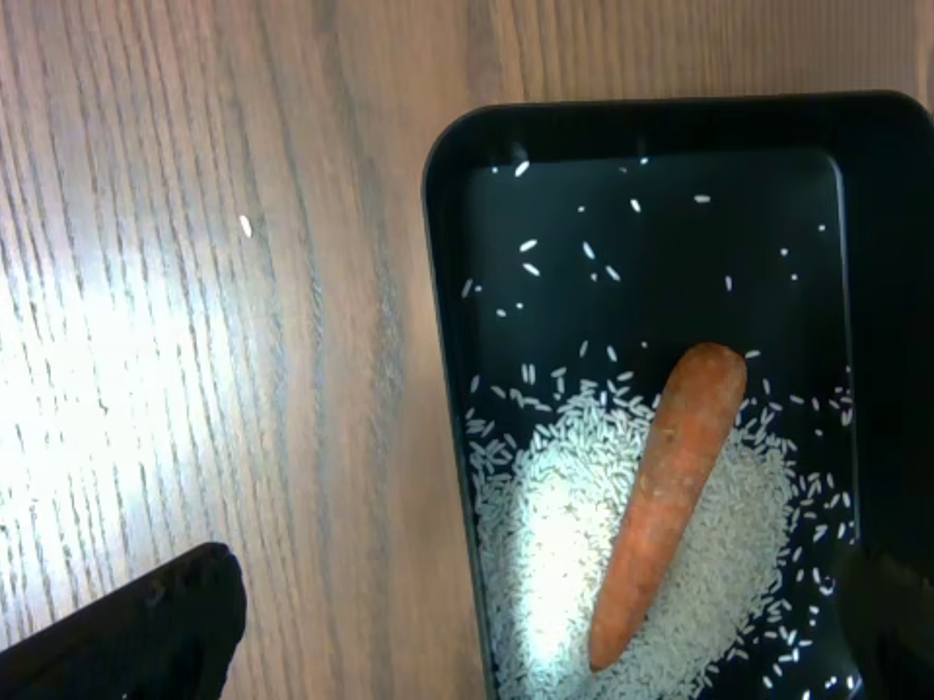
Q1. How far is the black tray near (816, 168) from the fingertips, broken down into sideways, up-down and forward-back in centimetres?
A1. right 11.6, up 2.6, forward 19.2

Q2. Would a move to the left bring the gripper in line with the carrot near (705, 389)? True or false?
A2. false

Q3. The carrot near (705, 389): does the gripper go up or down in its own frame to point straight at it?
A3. down

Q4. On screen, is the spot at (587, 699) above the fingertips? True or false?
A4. false

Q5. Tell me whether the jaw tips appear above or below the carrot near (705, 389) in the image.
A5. below

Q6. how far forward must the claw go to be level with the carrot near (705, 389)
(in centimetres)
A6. 12.3

